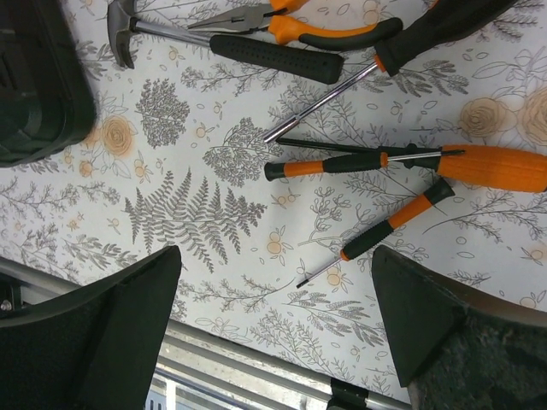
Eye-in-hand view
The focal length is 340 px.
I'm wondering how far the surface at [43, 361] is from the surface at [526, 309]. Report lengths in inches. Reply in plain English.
The real-world distance between the surface at [526, 309] and the surface at [43, 361] is approximately 4.0 inches.
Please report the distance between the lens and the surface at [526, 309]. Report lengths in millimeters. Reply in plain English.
The surface at [526, 309] sits 75 millimeters from the camera.
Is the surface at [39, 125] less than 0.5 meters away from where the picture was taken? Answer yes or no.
Yes
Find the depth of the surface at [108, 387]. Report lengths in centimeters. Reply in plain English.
Measured from the camera, the surface at [108, 387] is 8.6 centimeters away.
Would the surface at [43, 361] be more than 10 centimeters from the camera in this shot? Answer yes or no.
No
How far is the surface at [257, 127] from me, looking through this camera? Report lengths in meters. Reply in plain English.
The surface at [257, 127] lies at roughly 0.279 meters from the camera.
